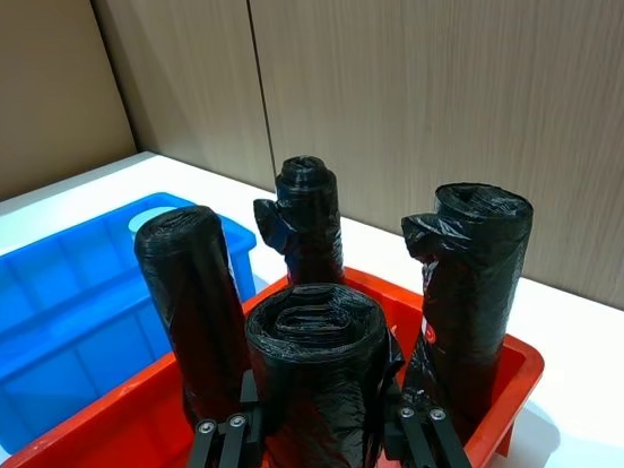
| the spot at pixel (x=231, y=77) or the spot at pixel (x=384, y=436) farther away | the spot at pixel (x=231, y=77) |
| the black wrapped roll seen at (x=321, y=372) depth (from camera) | 12.4 cm |
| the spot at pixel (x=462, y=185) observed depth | 22.5 cm |
